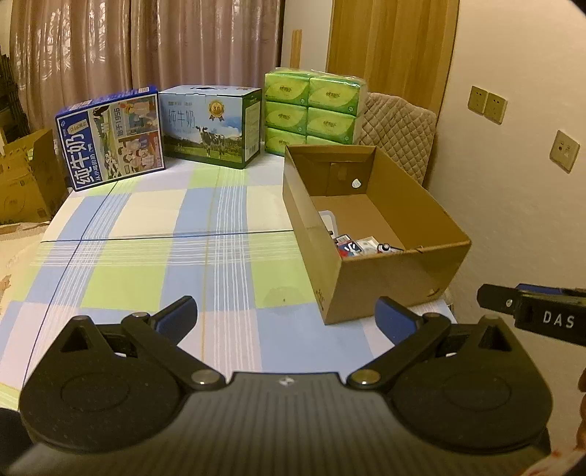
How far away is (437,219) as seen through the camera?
406 millimetres

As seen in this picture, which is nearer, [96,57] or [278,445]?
[278,445]

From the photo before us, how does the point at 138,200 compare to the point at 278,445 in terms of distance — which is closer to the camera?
the point at 278,445

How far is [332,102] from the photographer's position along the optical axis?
24.95 inches

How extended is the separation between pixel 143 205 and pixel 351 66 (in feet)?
2.44

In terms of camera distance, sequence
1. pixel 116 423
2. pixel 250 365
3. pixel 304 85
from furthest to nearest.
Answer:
pixel 304 85 → pixel 250 365 → pixel 116 423

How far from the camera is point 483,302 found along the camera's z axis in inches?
6.74

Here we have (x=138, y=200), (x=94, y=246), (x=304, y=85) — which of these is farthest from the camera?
(x=304, y=85)

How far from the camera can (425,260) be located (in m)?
0.32

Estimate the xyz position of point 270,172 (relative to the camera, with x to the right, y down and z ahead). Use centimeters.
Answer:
(-4.2, -16.0, 71.9)

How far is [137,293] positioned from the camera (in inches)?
15.25

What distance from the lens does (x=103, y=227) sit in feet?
1.64

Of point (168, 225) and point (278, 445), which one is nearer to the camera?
point (278, 445)

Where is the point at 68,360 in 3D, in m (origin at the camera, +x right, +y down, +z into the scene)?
(-0.061, 0.036, 0.052)

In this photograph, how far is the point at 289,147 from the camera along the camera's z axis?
543 millimetres

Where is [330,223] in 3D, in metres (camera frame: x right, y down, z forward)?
(0.078, -0.016, 0.482)

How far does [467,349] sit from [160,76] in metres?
1.72

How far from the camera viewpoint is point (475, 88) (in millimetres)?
696

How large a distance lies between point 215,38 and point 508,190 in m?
1.59

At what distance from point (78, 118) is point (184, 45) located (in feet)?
3.69

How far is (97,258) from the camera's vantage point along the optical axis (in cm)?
43.3

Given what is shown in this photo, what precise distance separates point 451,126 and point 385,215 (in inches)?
24.87

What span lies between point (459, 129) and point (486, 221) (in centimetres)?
36.1
